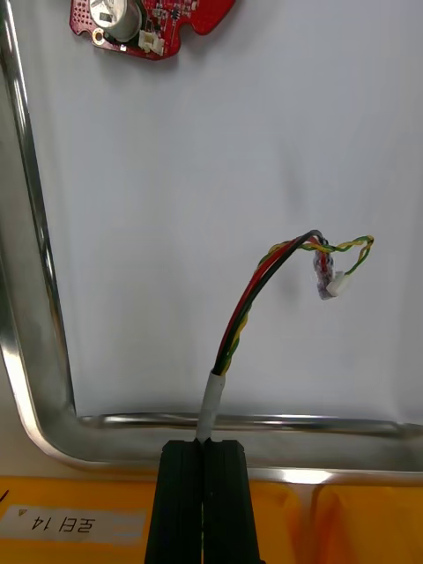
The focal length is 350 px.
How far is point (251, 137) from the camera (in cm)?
16.3
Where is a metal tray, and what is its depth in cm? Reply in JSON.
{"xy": [33, 344], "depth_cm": 18.6}
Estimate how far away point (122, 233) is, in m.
0.182
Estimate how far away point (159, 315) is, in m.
0.197
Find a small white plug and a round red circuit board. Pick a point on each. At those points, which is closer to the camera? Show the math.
Small white plug: at (339, 283), depth ≈ 18.0 cm
Round red circuit board: at (165, 22), depth ≈ 14.0 cm
Comparison: 14.0 < 18.0
Closer: round red circuit board
